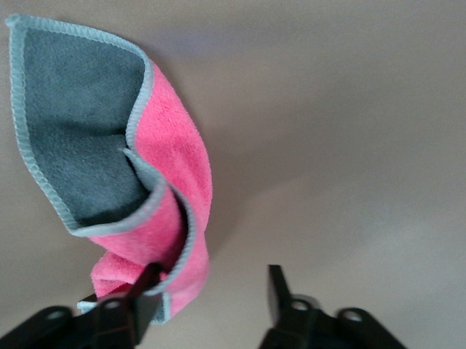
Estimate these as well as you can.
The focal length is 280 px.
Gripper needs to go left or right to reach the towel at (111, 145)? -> The towel at (111, 145)? left.
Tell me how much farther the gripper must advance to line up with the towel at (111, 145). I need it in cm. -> I'd say 1.4 centimeters.
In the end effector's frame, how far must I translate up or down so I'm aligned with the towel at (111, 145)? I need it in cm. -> Move 7.7 centimeters up.
